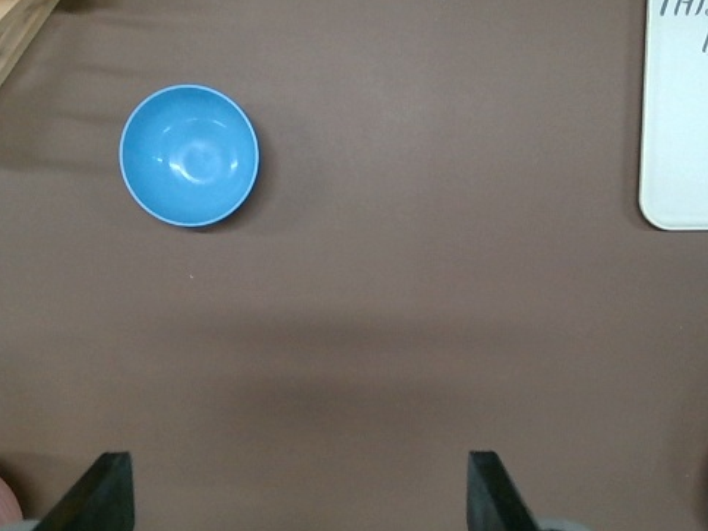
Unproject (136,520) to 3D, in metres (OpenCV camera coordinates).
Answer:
(-0.245, 0.286, 0.635)

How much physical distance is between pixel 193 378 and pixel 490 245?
1.145 ft

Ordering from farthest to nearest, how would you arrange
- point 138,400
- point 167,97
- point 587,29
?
point 138,400 > point 587,29 > point 167,97

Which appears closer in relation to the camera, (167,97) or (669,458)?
(167,97)

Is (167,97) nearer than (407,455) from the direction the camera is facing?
Yes

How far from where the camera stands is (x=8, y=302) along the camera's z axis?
1.980 ft

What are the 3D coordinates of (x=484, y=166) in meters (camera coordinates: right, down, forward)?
(0.135, -0.103, 0.588)

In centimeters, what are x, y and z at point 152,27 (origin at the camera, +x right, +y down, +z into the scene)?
(-20.7, -24.6, 56.9)

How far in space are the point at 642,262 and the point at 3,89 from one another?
69.6 centimetres

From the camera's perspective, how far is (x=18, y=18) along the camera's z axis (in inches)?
21.44

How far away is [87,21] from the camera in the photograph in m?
0.567

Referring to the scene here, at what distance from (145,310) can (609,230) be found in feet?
1.637

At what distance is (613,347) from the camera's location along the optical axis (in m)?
0.613

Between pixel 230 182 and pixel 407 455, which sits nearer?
pixel 230 182

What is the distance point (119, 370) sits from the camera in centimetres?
61.3

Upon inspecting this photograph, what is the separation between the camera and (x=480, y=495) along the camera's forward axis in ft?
0.444

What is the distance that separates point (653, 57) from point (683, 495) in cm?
47.0

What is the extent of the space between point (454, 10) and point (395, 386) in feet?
1.300

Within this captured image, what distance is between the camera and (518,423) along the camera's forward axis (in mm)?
622

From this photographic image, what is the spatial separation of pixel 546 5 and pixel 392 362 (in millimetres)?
401

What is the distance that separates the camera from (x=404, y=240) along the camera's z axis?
59.7 cm

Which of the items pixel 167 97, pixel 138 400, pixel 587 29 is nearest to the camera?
pixel 167 97

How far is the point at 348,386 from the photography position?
61.6 centimetres
